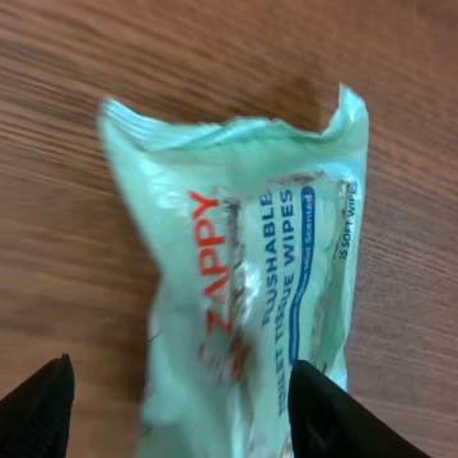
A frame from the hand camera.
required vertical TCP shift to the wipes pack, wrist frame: 3 cm up
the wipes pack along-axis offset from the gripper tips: 4 cm
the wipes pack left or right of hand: Right
